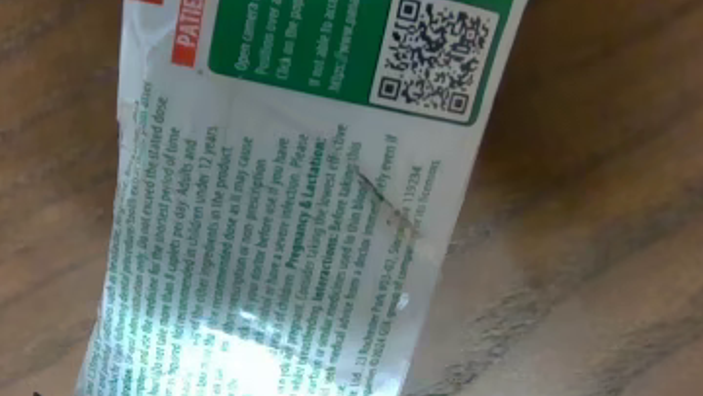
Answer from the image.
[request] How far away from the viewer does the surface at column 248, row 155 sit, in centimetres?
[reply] The depth is 7.8 centimetres.
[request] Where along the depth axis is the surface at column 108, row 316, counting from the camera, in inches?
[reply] Roughly 3.4 inches.
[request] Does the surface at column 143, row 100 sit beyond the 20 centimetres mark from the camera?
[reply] no
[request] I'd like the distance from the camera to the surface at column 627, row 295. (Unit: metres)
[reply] 0.115 metres from the camera.
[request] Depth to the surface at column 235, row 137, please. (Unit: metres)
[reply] 0.077 metres, roughly.
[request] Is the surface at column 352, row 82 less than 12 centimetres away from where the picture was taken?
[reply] yes
